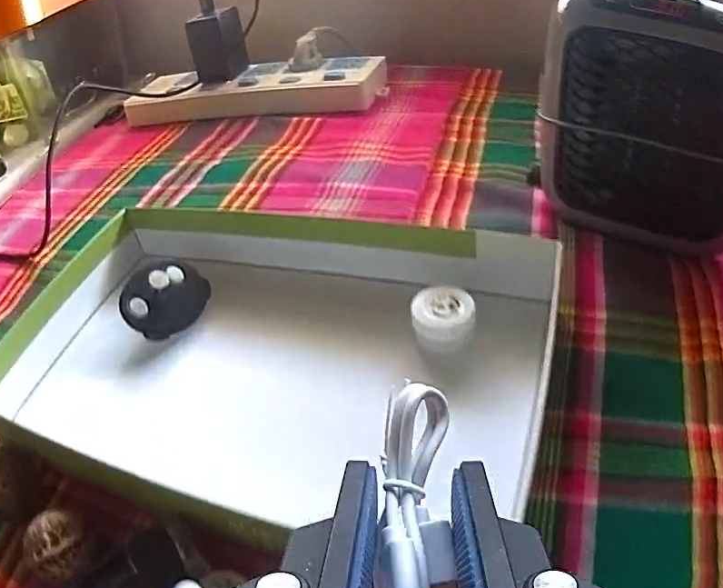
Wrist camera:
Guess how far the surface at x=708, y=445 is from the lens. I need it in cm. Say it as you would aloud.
Eighteen centimetres.
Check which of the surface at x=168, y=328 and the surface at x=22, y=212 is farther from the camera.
The surface at x=22, y=212.
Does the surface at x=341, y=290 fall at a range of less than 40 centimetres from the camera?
Yes.
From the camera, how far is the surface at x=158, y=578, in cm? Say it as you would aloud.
Fifteen centimetres.
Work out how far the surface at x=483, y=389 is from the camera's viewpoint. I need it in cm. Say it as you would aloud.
Twenty-two centimetres.
